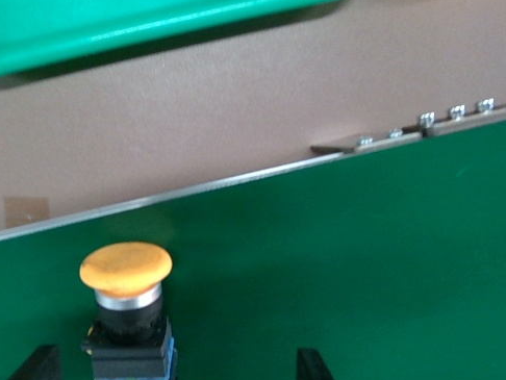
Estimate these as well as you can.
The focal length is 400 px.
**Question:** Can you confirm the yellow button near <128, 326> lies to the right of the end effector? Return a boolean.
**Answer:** false

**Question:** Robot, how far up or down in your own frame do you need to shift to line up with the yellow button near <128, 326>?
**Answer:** 0.010 m up

